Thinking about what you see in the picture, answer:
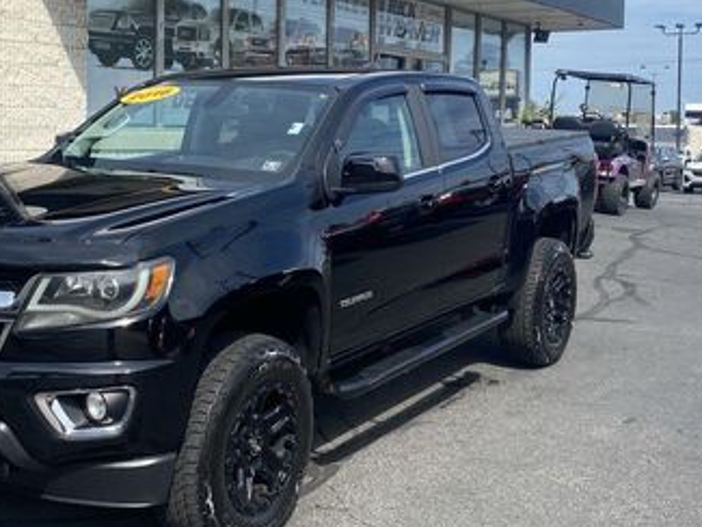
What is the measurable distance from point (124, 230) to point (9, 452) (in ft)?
2.79

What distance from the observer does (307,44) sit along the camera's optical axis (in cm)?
1586

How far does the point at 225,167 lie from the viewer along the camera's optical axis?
15.8 ft

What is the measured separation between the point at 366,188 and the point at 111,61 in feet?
26.8

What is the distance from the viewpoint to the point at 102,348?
3588mm

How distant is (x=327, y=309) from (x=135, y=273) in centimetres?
117

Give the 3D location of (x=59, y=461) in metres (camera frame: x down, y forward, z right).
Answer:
(0.68, 3.61, -1.00)

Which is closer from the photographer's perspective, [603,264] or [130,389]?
[130,389]

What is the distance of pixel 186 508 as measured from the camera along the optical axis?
3.83m

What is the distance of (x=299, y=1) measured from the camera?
15.5 m

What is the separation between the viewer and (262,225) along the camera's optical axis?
420 cm

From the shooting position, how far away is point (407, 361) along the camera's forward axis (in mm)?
5349

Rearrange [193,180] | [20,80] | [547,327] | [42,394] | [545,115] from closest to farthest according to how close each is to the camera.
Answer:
[42,394] → [193,180] → [547,327] → [20,80] → [545,115]

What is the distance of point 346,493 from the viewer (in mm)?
4800

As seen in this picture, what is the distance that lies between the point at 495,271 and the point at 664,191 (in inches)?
1060

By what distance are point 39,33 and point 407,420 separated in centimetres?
703

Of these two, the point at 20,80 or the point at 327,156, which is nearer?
the point at 327,156

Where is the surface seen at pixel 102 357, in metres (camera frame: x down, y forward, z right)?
(0.32, 3.59, -0.85)

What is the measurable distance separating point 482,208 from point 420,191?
83 centimetres

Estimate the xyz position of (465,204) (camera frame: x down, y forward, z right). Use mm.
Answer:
(-340, 5914, 645)

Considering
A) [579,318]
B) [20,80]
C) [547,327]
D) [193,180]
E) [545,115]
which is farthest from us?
[545,115]

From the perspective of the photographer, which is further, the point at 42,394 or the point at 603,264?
the point at 603,264

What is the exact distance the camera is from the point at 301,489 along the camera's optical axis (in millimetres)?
4833
